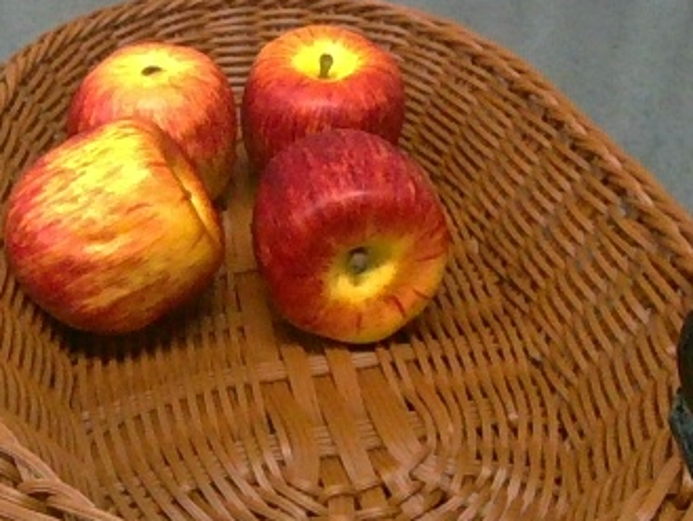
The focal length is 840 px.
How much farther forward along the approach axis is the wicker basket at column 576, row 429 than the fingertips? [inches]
approximately 3.9 inches

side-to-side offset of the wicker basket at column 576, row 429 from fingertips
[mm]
94 millimetres right

